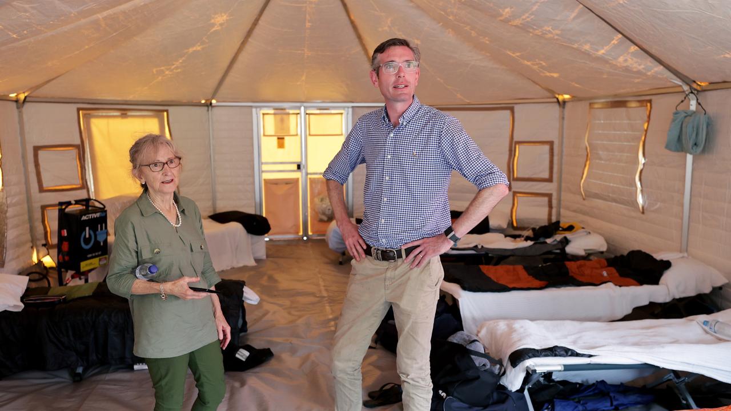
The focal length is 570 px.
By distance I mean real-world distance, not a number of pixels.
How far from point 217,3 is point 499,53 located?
2.34 metres

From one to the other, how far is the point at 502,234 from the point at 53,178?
15.0ft

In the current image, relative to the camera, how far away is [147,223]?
2088mm

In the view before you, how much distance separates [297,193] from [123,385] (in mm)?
4395

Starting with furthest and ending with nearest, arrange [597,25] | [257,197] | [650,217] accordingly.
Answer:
[257,197] > [650,217] > [597,25]

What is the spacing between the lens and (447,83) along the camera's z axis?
6.04 m

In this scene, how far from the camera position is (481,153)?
2256 mm

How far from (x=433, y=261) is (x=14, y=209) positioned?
14.4ft

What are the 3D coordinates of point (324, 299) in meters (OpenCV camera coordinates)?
(-0.36, 0.83, 4.98)

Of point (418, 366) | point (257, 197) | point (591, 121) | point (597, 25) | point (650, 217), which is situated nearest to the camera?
point (418, 366)

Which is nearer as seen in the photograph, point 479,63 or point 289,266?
point 479,63

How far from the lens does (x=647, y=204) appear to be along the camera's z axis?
4762mm

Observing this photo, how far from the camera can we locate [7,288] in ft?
11.3

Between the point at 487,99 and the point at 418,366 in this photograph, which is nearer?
the point at 418,366

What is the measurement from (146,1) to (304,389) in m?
2.57

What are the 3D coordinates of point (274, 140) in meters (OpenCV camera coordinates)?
(-1.18, -0.85, 7.40)

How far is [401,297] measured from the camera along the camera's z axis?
2.29m

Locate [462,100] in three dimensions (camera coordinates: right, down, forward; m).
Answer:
(1.13, -1.23, 6.61)

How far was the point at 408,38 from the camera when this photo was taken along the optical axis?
16.3 ft

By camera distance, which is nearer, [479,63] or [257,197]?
[479,63]

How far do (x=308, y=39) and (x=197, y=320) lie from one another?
3.66 m

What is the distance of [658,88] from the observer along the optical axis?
439cm

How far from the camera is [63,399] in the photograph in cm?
320
